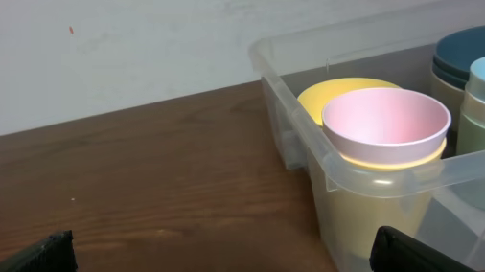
- Give the two-axis move, ignoring depth, that centers the gripper on the blue bowl at 477,42.
Options: right: 29.9 cm, then up: 1.2 cm | left: 29.9 cm, then up: 1.2 cm
- right: 29.9 cm, then up: 1.2 cm
- After a 70 cm push forward along its pointing axis, is the end effector still shy of the blue bowl at 477,42?
Options: No | Yes
- No
- Are my finger tips less than 80 cm off from the yellow cup at 322,92?
Options: No | Yes
- Yes
- Should the end effector go left or right so it's aligned with the container at 375,47?
Options: right | left
- right
- What is the distance between the camera and the container at 375,47?
Options: 24.5 cm | 38.0 cm
- 38.0 cm
